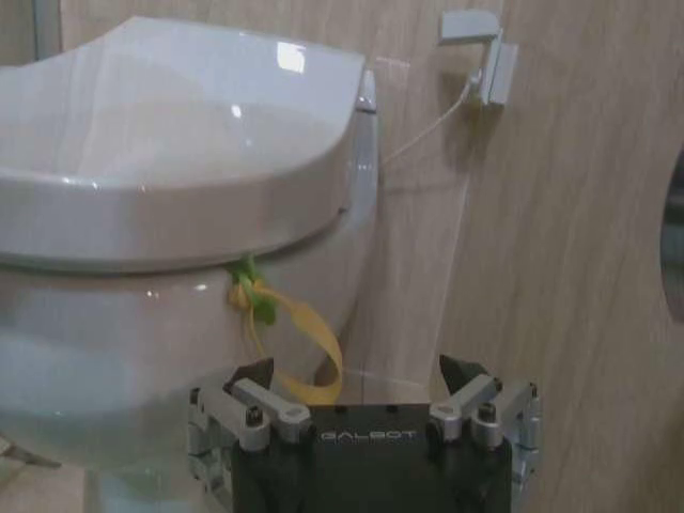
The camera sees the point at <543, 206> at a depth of 0.510 m.
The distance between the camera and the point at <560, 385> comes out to 0.415 m.
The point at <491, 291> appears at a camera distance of 0.653 m.
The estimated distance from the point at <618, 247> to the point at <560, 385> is 0.140 m.
